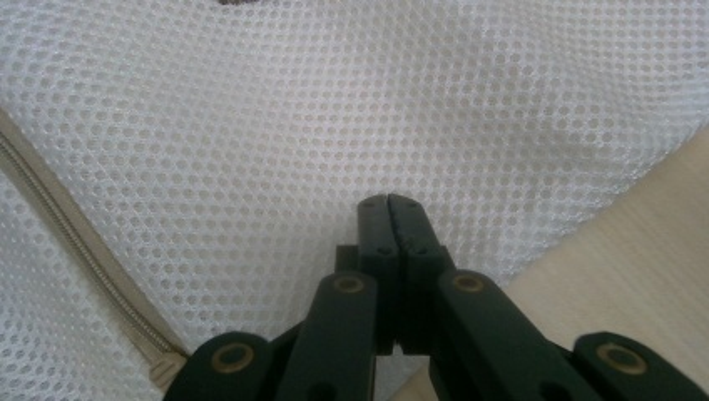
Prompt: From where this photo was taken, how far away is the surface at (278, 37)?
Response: 13.9 centimetres.

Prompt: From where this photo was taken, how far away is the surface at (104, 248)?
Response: 11.2 centimetres.

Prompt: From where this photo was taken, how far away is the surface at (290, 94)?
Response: 13.6 centimetres.

